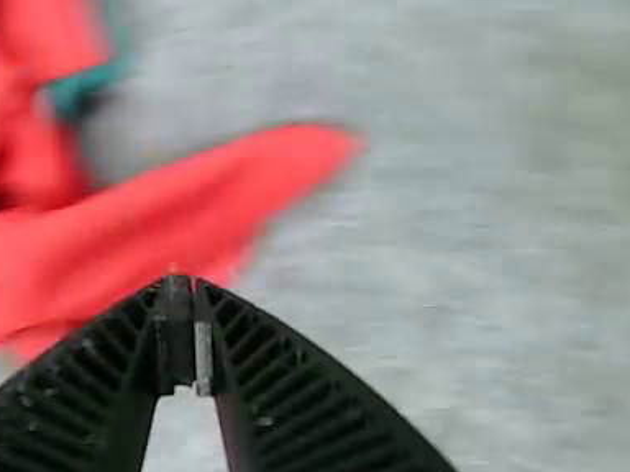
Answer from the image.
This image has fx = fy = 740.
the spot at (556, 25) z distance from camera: 0.26 m
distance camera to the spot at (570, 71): 0.26 m
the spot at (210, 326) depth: 0.12 m
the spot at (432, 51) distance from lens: 0.26 m
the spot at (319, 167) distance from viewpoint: 0.25 m
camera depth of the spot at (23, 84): 0.24 m
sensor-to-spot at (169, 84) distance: 0.25 m
